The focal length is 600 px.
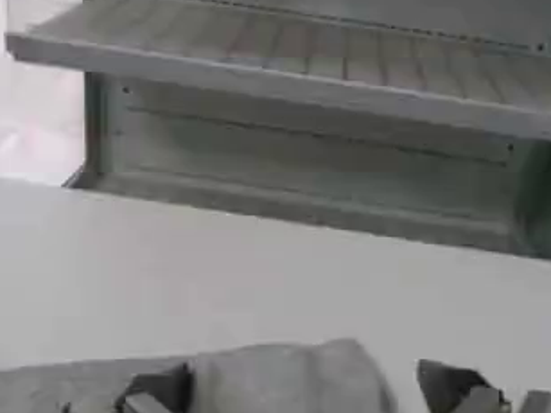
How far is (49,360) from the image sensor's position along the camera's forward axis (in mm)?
224

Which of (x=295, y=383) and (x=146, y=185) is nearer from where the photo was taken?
(x=295, y=383)

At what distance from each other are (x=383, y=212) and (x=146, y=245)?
102.3 cm

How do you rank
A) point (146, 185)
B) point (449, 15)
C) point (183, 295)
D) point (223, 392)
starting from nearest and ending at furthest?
point (223, 392) < point (183, 295) < point (449, 15) < point (146, 185)

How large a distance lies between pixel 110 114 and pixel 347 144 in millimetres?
501

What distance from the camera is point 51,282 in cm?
26.7

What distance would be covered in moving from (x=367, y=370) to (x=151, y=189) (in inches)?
43.53

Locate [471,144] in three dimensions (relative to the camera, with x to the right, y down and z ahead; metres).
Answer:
(0.394, -0.123, 1.201)

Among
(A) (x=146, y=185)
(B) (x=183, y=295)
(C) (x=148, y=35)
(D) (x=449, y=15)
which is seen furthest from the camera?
(A) (x=146, y=185)

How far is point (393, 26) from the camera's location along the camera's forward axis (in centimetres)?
115.6

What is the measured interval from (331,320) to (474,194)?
1.056 metres

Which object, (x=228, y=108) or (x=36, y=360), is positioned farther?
(x=228, y=108)

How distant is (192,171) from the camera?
1.309 metres

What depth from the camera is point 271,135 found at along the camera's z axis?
4.100 ft

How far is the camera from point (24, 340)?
0.764 ft

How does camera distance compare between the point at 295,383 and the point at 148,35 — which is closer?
the point at 295,383

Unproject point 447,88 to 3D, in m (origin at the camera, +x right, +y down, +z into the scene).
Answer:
(0.243, -0.164, 0.848)

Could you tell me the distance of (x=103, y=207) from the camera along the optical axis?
333 mm

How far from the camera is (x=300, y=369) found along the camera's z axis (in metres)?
0.234

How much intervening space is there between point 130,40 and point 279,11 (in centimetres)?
35.9

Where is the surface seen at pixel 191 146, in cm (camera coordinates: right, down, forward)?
(-17.9, -12.5, 128.8)

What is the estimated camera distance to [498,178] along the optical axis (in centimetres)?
122.1

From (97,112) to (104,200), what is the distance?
983 mm
